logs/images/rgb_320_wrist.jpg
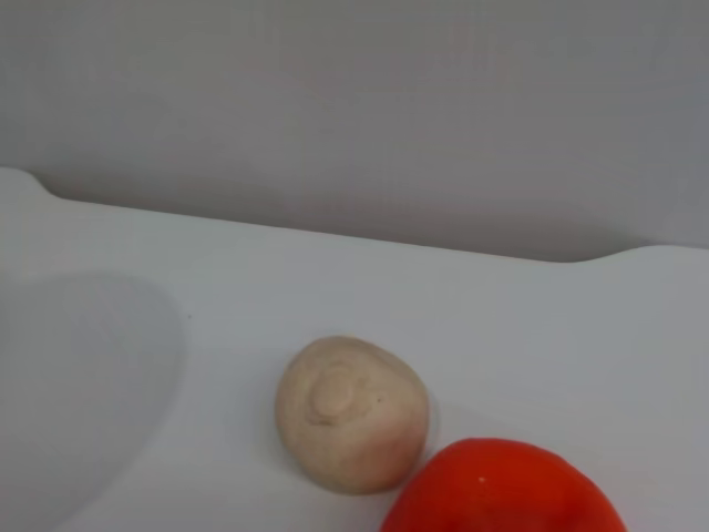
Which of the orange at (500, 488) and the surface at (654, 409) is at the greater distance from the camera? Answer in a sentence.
Given the orange at (500, 488) and the surface at (654, 409), the farther one from the lens is the surface at (654, 409).
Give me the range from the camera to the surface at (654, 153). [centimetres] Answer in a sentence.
The camera sees the surface at (654, 153) at a depth of 30.4 centimeters.
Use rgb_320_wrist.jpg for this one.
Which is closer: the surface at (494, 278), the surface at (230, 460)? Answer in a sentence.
Looking at the surface at (494, 278) and the surface at (230, 460), the camera sits closer to the surface at (230, 460).
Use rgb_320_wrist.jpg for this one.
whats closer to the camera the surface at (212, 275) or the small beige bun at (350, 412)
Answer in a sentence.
The nearer to the camera, of the surface at (212, 275) and the small beige bun at (350, 412), is the small beige bun at (350, 412).
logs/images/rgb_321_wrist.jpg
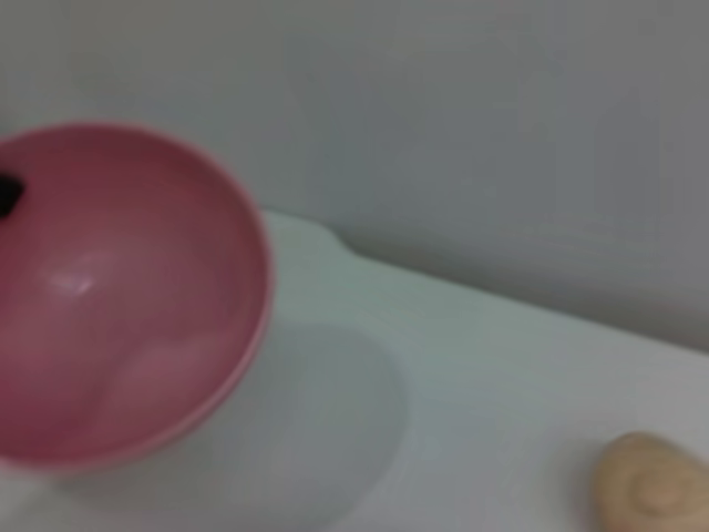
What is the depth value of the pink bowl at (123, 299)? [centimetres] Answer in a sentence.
In this image, the depth of the pink bowl at (123, 299) is roughly 31.3 centimeters.
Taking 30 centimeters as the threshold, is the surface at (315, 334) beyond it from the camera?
yes
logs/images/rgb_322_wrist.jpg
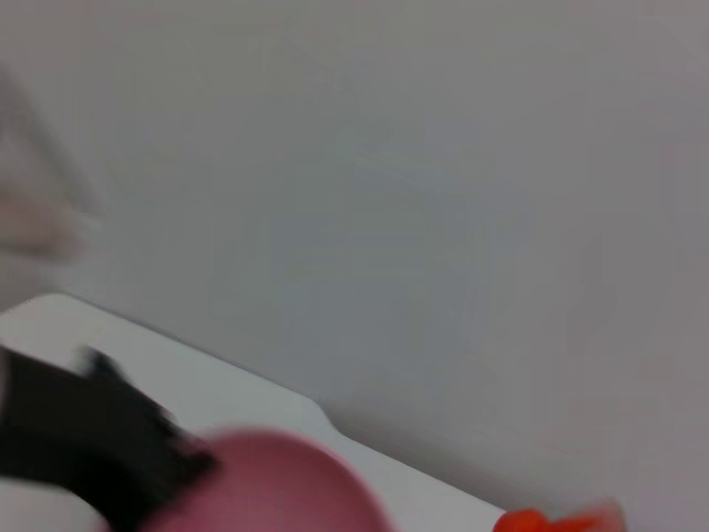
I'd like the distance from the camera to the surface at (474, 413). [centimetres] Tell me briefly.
The surface at (474, 413) is at a depth of 51.6 centimeters.
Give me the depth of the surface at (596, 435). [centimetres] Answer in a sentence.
Measured from the camera, the surface at (596, 435) is 46.2 centimeters away.
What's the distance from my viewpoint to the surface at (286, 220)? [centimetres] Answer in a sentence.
The z-distance from the camera to the surface at (286, 220) is 53.3 centimeters.
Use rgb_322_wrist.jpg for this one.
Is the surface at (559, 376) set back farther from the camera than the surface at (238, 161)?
no
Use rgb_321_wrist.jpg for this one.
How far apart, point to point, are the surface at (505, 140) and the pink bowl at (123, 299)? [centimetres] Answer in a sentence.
The surface at (505, 140) and the pink bowl at (123, 299) sit about 22.4 centimeters from each other.
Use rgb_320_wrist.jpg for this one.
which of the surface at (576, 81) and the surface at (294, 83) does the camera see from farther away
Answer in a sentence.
Out of the surface at (576, 81) and the surface at (294, 83), the one further from the camera is the surface at (294, 83).
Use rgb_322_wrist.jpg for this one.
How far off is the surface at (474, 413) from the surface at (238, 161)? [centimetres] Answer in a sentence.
As the crow flies, the surface at (238, 161) to the surface at (474, 413) is 26.9 centimeters.
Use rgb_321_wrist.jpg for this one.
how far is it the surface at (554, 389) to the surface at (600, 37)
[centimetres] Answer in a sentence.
A string stretched from the surface at (554, 389) to the surface at (600, 37) would measure 18.4 centimeters.
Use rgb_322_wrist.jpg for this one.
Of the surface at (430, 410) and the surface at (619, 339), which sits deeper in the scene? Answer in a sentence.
Between the surface at (430, 410) and the surface at (619, 339), the one lying at greater depth is the surface at (430, 410).
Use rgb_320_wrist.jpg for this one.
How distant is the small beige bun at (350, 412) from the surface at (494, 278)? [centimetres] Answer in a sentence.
A string stretched from the surface at (494, 278) to the small beige bun at (350, 412) would measure 12.7 centimeters.
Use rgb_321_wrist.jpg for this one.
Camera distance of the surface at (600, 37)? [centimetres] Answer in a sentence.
The camera is separated from the surface at (600, 37) by 32.5 centimeters.
